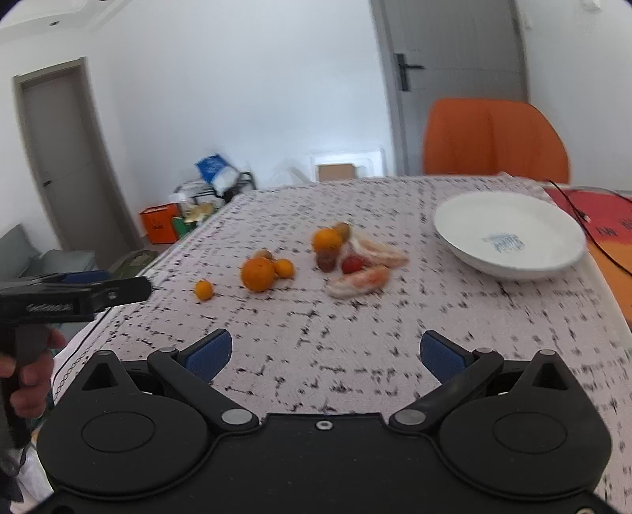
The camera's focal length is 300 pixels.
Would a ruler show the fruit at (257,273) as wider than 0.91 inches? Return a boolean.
true
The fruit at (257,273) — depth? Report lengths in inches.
13.2
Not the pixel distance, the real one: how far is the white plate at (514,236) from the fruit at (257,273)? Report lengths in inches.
13.3
